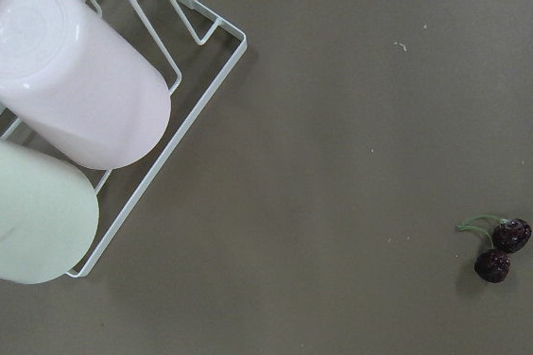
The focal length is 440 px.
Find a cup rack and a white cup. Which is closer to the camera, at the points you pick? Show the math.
Cup rack: at (218, 23), depth ~ 34.8 cm
White cup: at (62, 70), depth ~ 18.9 cm
Depths: 18.9 < 34.8
Closer: white cup
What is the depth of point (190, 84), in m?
0.352
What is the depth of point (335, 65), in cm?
36.0
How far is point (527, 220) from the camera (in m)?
0.358
